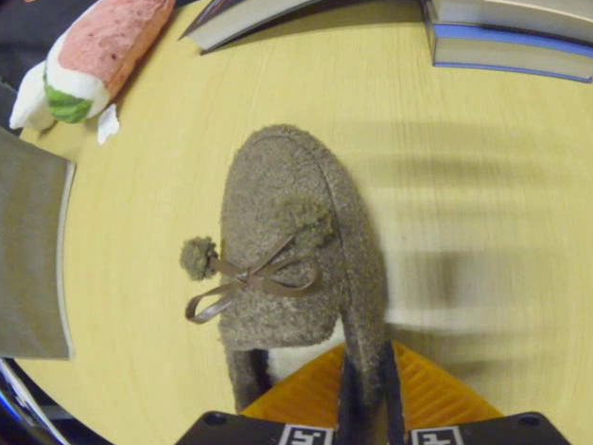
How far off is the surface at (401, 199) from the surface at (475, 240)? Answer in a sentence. The straight-line distance between the surface at (475, 240) and the surface at (401, 199) is 0.056 m.
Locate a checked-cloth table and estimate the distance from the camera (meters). I can't tell, because I don't see any checked-cloth table.
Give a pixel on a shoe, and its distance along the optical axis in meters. (299, 248), 0.138 m
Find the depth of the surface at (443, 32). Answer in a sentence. The camera sees the surface at (443, 32) at a depth of 0.167 m.
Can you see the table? Yes
